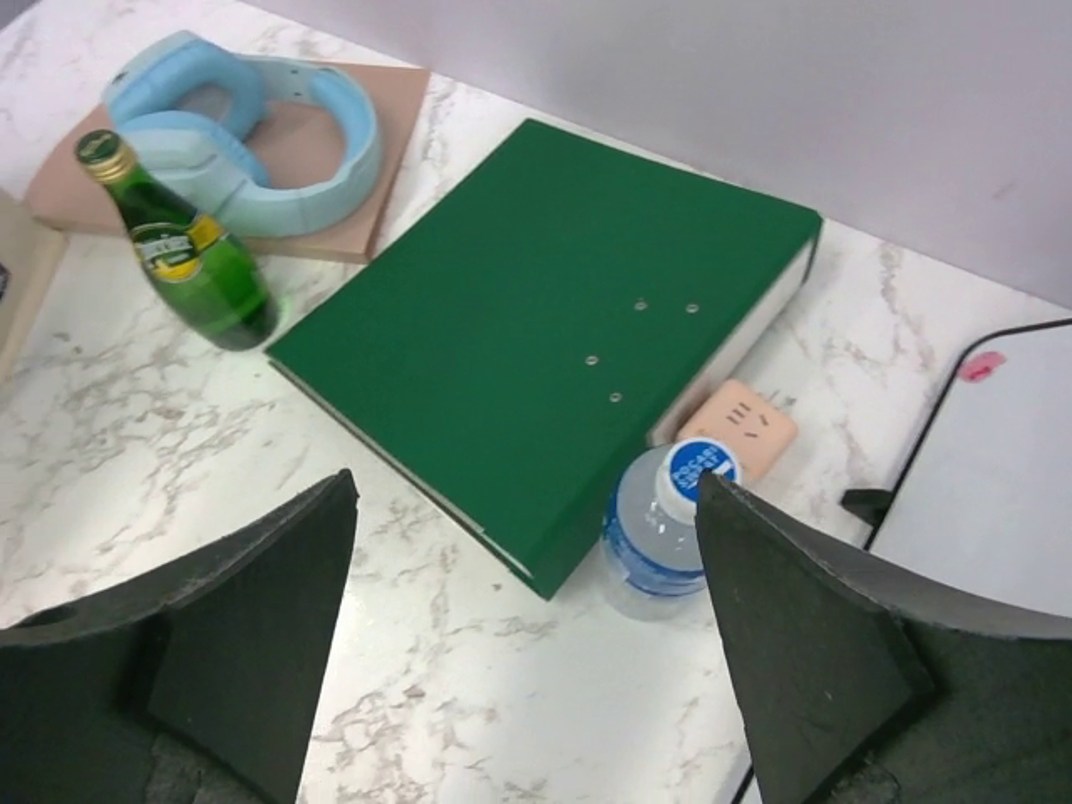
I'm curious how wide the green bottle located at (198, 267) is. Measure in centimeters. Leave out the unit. 5.1
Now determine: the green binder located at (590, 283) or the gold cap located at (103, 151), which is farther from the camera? green binder
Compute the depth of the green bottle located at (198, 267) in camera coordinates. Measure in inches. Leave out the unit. 16.8
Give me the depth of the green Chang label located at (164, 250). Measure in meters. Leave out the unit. 0.408
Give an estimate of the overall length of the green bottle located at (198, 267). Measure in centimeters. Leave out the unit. 18.2
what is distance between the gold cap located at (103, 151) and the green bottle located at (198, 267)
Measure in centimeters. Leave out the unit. 8.8
